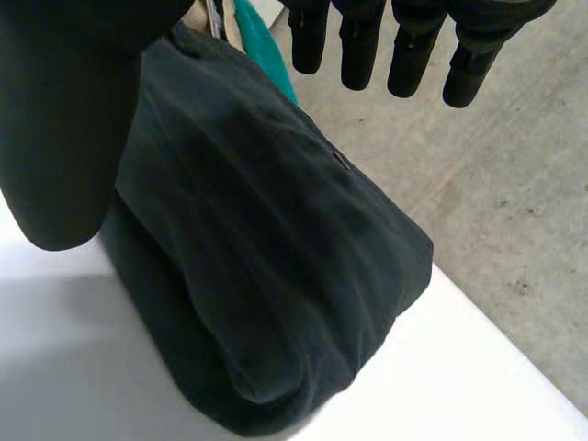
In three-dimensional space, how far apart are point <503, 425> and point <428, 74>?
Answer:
59.6 cm
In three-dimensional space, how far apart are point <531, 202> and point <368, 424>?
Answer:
54.2 cm
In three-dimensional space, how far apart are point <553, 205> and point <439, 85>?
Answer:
28.3 cm
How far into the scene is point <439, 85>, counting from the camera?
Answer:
66.7 cm
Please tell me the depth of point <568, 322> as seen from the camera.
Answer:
53.5 cm
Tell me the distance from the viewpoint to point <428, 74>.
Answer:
67.9 cm
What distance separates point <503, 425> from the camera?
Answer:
27.9 cm
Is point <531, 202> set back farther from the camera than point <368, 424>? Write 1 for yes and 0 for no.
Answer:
1
